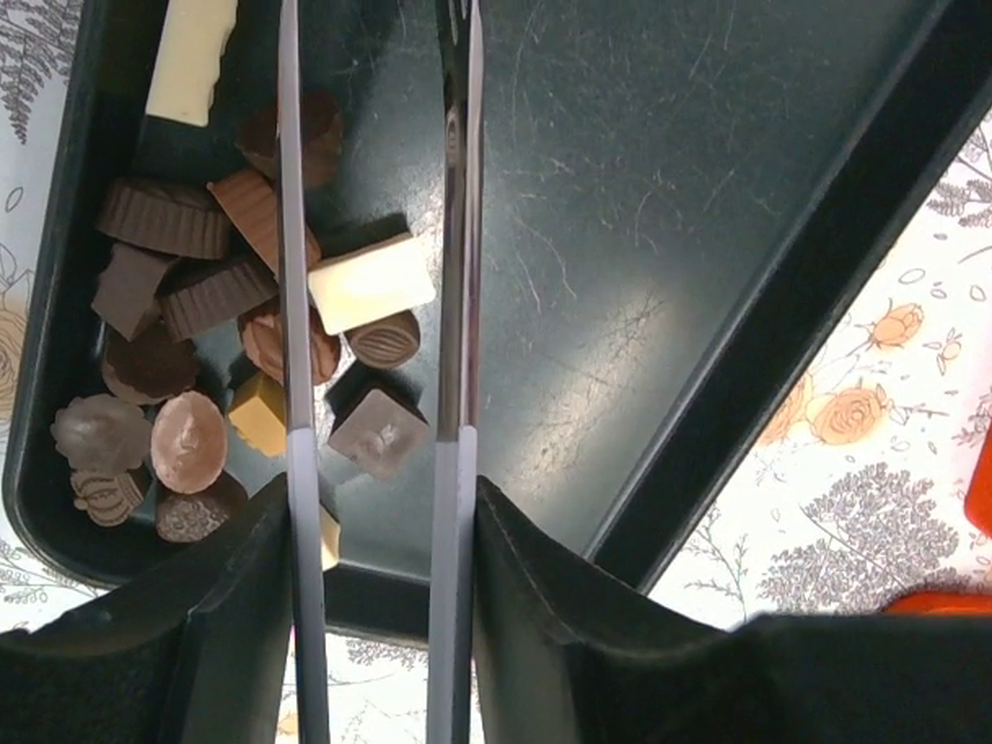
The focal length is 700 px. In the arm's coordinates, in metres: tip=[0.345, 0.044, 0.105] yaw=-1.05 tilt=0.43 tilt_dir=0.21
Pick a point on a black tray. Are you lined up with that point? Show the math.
Black tray: pixel (728, 134)
Spot straight below the gripper: (351, 341)
Offset right in the image ≈ 0.122 m
Offset up in the image ≈ 0.060 m
Image right, in the arm's axes = (cos(yaw), sin(yaw)) = (cos(-1.05), sin(-1.05)) = (0.498, -0.867)
Image up, in the arm's axes = (-sin(yaw), cos(yaw)) = (0.867, 0.498)
Move = offset right × image right + offset up × image up = 0.122 × (0.498, -0.867) + 0.060 × (0.867, 0.498) = (0.113, -0.076) m
Target = tip + move = (0.345, 0.044) + (0.113, -0.076) = (0.458, -0.032) m
Length of the move = √(0.113² + (-0.076)²) = 0.136 m
Lined up (within 0.02 m)? 0.136 ≥ 0.02, so no
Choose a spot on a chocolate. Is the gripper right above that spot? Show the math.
Chocolate: pixel (163, 218)
Spot straight below the gripper: (351, 341)
Offset right in the image ≈ -0.051 m
Offset up in the image ≈ 0.042 m
Image right, in the arm's axes = (cos(yaw), sin(yaw)) = (cos(-1.05), sin(-1.05)) = (0.498, -0.867)
Image up, in the arm's axes = (-sin(yaw), cos(yaw)) = (0.867, 0.498)
Move = offset right × image right + offset up × image up = -0.051 × (0.498, -0.867) + 0.042 × (0.867, 0.498) = (0.011, 0.065) m
Target = tip + move = (0.345, 0.044) + (0.011, 0.065) = (0.356, 0.109) m
Length of the move = √(0.011² + 0.065²) = 0.066 m
Lined up (within 0.02 m)? 0.066 ≥ 0.02, so no
